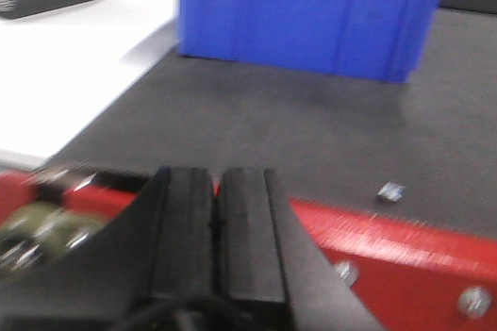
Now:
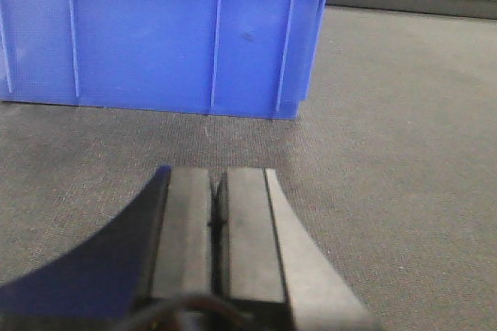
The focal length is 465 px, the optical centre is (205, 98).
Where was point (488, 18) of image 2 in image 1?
out of view
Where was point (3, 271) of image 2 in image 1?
[217, 138]
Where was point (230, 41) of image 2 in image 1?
[360, 17]
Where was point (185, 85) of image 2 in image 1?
[320, 50]
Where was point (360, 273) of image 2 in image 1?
[453, 168]
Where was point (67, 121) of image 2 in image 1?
[232, 69]
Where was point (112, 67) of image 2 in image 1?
[267, 33]
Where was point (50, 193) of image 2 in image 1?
[233, 106]
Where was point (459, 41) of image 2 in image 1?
out of view
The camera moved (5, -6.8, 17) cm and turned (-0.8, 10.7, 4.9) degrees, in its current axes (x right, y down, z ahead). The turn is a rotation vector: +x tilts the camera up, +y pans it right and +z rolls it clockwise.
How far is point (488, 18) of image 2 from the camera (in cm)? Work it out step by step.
Match in image 1: out of view, so can't triangulate
Depth ≈ 102.5 cm
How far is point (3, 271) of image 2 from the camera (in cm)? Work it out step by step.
Match in image 1: (217, 138)
Lens distortion: small
Corrected for the turn = (217, 138) rotated by (0.8, -10.7, -4.9) degrees = (133, 134)
Shift in y = 134 − 271 = -137 px
Pixels from centre = 134 − 98 = 36 px
Depth = (focal length × move down − pixels from centre × move ahead) / shift = (465 × (-6.8) − 36 × 17) / (-137) = (-3162 − 612) / (-137) = -3774 / (-137) = 27.5 cm
